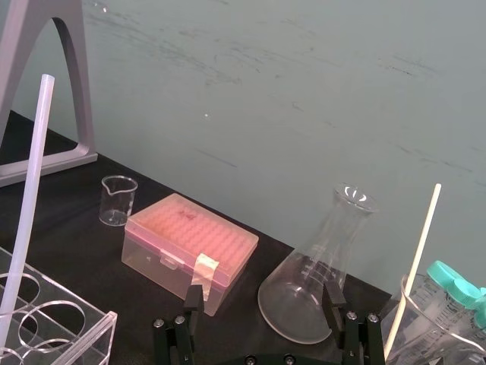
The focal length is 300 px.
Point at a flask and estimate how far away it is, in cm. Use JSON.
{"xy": [319, 266], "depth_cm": 26.8}
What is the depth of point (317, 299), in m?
0.280
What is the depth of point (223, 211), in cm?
76.8
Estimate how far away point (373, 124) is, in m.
0.591
